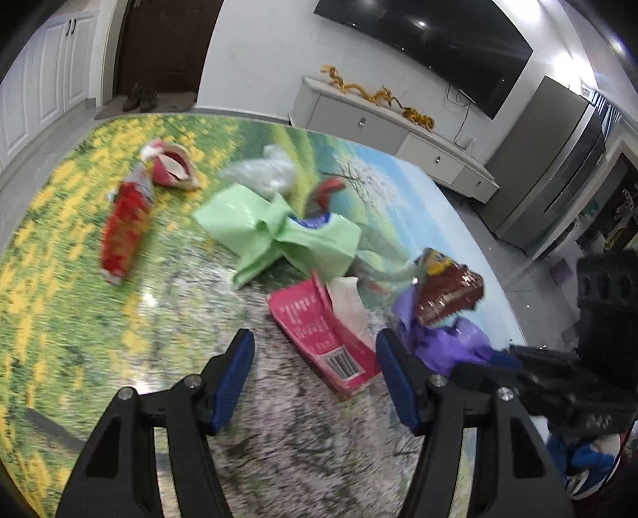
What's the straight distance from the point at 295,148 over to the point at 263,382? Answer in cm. around 27.4 cm
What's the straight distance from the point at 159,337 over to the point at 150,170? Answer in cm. around 13.6 cm
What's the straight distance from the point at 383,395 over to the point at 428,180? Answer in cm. around 40.7 cm
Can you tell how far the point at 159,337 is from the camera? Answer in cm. around 11.1 cm
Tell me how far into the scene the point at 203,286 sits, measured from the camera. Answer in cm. around 14.0 cm
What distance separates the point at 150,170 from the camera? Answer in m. around 0.156 m
